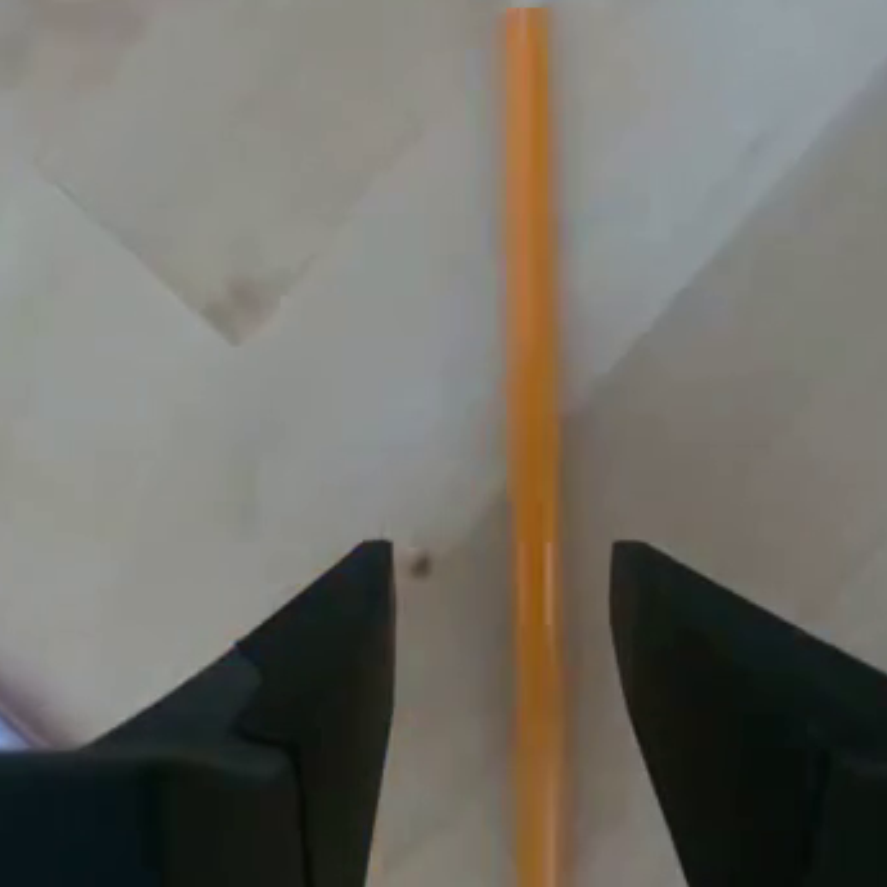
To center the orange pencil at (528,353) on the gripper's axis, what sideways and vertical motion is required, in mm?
4 mm right, 25 mm up
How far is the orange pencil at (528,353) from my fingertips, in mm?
34 mm
